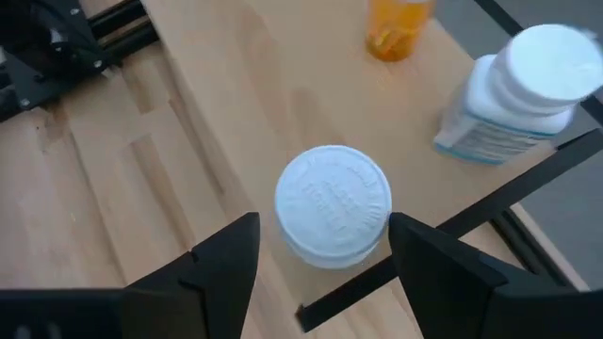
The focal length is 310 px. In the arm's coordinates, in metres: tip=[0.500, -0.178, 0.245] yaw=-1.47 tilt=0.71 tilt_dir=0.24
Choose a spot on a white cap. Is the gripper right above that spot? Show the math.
White cap: at (334, 194)
Spot straight below the gripper: (329, 225)
Error right in the image ≈ 0.002 m
Error up in the image ≈ 0.012 m
Image right, in the arm's axes = (cos(yaw), sin(yaw)) = (cos(-1.47), sin(-1.47)) = (0.101, -0.995)
Image up, in the arm's axes = (-sin(yaw), cos(yaw)) = (0.995, 0.101)
Move = error right · image right + error up · image up = 0.002 · (0.101, -0.995) + 0.012 · (0.995, 0.101) = (0.012, -0.001) m
Target = tip + move = (0.500, -0.178) + (0.012, -0.001) = (0.512, -0.179) m
Length of the move = √(0.012² + (-0.001)²) = 0.012 m
Lined up (within 0.02 m)? 0.012 < 0.02, so yes
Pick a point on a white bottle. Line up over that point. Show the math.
White bottle: at (529, 84)
Spot straight below the gripper: (329, 225)
Error right in the image ≈ 0.089 m
Error up in the image ≈ 0.061 m
Image right, in the arm's axes = (cos(yaw), sin(yaw)) = (cos(-1.47), sin(-1.47)) = (0.101, -0.995)
Image up, in the arm's axes = (-sin(yaw), cos(yaw)) = (0.995, 0.101)
Move = error right · image right + error up · image up = 0.089 · (0.101, -0.995) + 0.061 · (0.995, 0.101) = (0.070, -0.082) m
Target = tip + move = (0.500, -0.178) + (0.070, -0.082) = (0.570, -0.260) m
Length of the move = √(0.070² + (-0.082)²) = 0.108 m
Lined up before the move (within 0.02 m)? 0.108 ≥ 0.02, so no
